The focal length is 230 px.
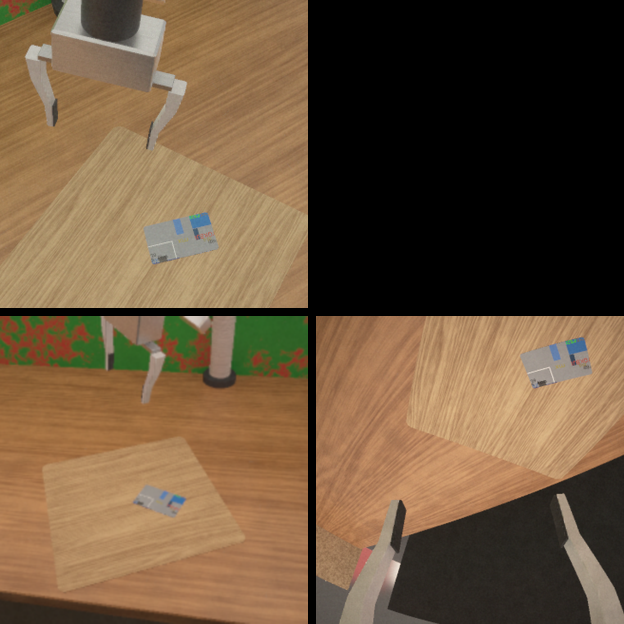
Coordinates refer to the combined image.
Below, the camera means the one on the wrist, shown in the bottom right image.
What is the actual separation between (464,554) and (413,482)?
1.908 feet

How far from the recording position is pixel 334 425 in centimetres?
41.8

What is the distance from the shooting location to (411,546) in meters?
1.391

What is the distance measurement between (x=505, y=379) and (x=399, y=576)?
1.371m

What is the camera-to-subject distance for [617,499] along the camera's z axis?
0.584m

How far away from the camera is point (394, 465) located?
485 millimetres

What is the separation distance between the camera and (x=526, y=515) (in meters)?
0.839

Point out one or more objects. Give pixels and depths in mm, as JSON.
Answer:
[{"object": "card", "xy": [557, 362], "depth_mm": 252}]

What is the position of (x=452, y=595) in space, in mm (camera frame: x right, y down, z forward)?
(-76, 537, 870)

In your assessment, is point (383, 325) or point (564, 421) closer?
point (383, 325)

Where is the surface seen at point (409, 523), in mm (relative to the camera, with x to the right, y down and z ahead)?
(-200, 177, 720)

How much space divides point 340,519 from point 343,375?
0.752m

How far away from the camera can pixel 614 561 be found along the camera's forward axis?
1.606 feet

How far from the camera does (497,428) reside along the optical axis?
0.357 metres

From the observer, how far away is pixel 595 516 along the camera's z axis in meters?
0.616

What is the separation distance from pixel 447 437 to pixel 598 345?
27.9cm
